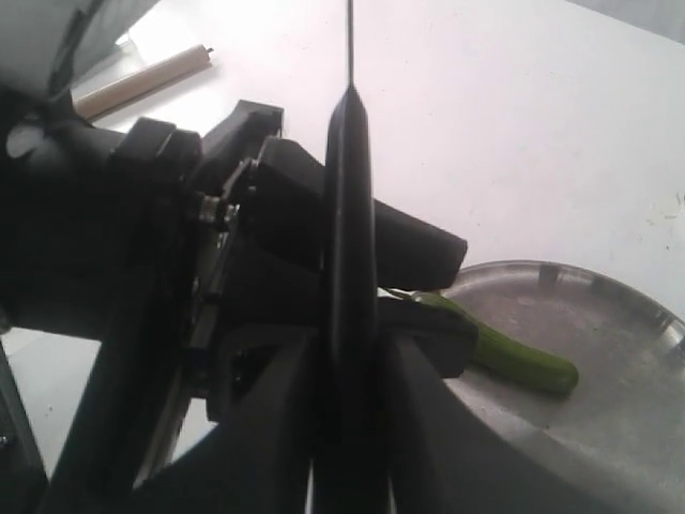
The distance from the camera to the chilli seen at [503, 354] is 39.4cm.
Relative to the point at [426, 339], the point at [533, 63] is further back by 49.1cm.
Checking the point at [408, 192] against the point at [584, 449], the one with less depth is the point at [584, 449].
